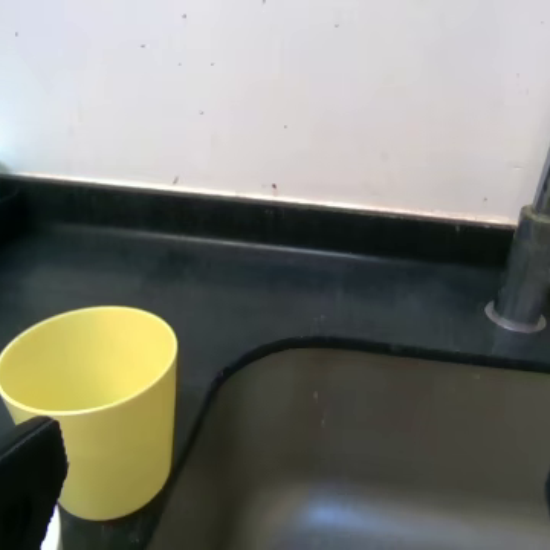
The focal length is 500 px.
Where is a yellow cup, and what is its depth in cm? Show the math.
Pixel: (86, 368)
Edge pixels: (60, 315), (157, 491)
Apparent size = sqrt((157 - 60)**2 + (491 - 315)**2) = 201 px
Real size ~ 10.2 cm
Depth = focal length * real size / apparent size = 500 * 10.2 / 201 = 25.4 cm
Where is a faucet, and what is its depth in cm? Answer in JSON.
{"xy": [544, 262], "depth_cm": 38.1}
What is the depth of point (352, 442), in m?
0.405
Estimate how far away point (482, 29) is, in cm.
42.5
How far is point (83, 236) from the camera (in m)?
0.514
